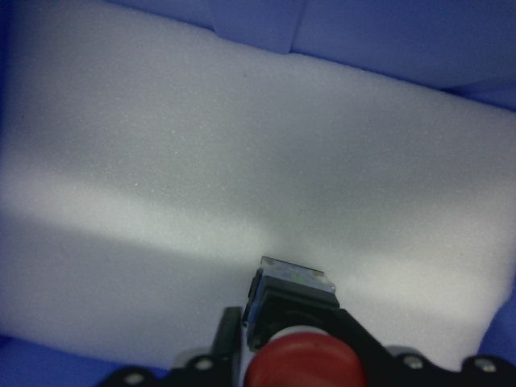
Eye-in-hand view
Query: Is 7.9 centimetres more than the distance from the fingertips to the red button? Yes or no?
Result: Yes
